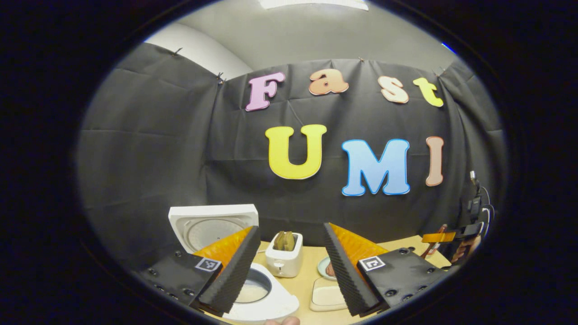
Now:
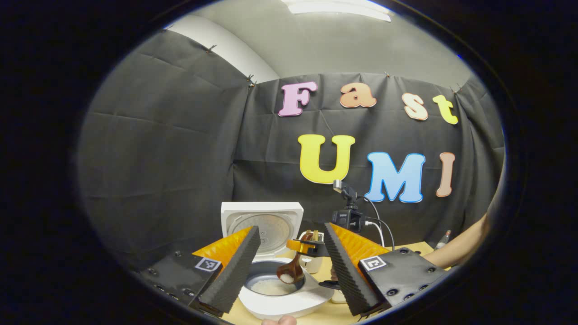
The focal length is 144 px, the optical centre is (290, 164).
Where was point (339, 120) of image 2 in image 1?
[309, 109]
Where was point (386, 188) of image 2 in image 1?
[366, 180]
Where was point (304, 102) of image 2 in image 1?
[271, 94]
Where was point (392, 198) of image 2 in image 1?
[374, 191]
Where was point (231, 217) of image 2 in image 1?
[179, 222]
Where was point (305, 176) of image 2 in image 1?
[276, 172]
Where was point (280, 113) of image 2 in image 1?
[247, 108]
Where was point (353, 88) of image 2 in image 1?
[323, 75]
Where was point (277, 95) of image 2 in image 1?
[244, 90]
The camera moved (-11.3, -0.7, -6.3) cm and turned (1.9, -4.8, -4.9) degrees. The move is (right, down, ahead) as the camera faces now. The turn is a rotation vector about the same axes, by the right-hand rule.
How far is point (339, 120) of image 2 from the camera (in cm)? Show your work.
Match in image 1: (309, 109)
Lens distortion: too large to triangulate
Estimated depth: about 85.1 cm
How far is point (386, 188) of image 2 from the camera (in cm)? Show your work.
Match in image 1: (366, 180)
Lens distortion: too large to triangulate
Estimated depth: about 67.1 cm
